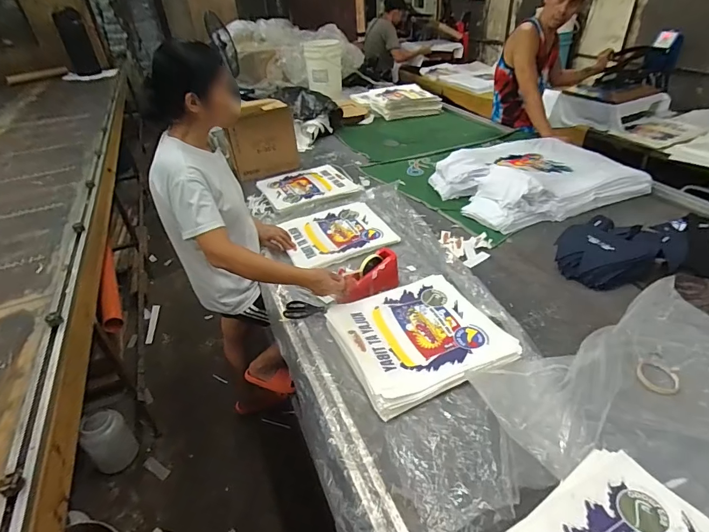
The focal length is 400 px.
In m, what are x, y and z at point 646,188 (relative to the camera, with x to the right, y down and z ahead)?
(1.205, -0.319, 1.656)

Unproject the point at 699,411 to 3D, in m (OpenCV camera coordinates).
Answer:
(0.736, 0.311, 0.857)

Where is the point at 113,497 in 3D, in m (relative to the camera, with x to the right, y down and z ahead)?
(-0.946, 0.910, 1.577)

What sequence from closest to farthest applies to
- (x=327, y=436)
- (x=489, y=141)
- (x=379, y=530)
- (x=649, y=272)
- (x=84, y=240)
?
(x=379, y=530), (x=327, y=436), (x=649, y=272), (x=84, y=240), (x=489, y=141)

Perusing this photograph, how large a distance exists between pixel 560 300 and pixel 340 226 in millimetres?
774

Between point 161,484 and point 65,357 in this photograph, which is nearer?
point 65,357

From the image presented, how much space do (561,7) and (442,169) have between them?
3.993ft

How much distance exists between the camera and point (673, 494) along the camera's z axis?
0.698 meters

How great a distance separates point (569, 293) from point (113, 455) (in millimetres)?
1762

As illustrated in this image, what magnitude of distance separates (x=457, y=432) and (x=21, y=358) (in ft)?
3.545

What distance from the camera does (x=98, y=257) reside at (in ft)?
4.774

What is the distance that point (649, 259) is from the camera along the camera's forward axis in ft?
4.117

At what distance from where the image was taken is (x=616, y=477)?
72.6cm

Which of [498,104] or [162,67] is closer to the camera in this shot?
[162,67]

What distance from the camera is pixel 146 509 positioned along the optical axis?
5.044 ft

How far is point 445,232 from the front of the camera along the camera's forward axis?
1471 mm

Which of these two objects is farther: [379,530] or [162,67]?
[162,67]

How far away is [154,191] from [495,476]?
3.380 feet

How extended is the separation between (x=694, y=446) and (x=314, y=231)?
1.172 m

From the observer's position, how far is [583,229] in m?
1.300

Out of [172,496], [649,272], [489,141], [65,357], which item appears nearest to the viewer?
[65,357]

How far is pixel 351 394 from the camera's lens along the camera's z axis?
36.00 inches

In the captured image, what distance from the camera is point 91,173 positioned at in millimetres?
1861
